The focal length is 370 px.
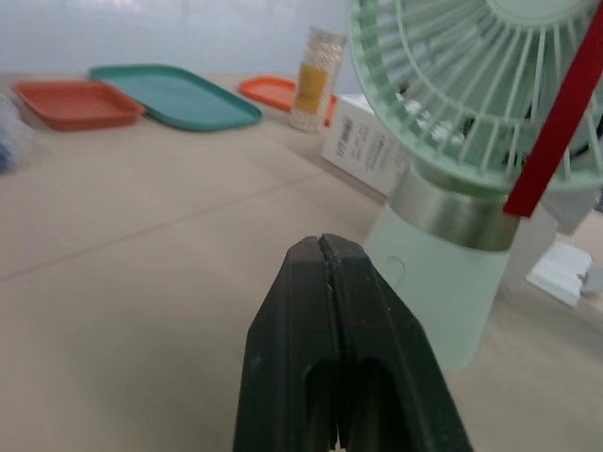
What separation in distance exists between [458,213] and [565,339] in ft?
0.664

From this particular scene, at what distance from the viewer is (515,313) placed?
308 millimetres

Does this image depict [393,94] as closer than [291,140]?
Yes

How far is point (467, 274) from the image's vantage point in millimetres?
191

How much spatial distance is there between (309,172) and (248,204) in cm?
11.9

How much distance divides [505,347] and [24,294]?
1.042 ft

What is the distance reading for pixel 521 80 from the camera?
139 millimetres

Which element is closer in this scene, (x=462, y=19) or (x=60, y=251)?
(x=462, y=19)

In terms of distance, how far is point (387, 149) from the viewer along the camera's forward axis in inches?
16.83

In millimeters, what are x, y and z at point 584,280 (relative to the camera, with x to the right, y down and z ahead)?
(291, 55, 378)

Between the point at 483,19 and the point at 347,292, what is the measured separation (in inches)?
5.27

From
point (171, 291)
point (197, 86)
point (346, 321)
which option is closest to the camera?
point (346, 321)

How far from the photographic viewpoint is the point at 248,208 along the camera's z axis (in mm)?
347

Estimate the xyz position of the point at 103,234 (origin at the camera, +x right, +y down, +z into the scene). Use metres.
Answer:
(-0.146, 0.006, 0.272)

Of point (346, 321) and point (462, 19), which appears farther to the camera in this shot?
point (462, 19)

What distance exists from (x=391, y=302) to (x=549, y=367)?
266 mm

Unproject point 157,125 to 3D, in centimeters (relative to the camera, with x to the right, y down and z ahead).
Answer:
(-17.8, -12.5, 46.0)

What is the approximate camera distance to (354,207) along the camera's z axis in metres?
0.397

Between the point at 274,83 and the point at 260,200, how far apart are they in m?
0.454

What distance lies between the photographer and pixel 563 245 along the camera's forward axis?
0.432 meters

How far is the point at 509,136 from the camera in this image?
0.144m

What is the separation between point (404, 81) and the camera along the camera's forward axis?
0.158 metres

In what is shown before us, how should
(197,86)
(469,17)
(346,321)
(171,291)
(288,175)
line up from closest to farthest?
(346,321) < (469,17) < (171,291) < (288,175) < (197,86)
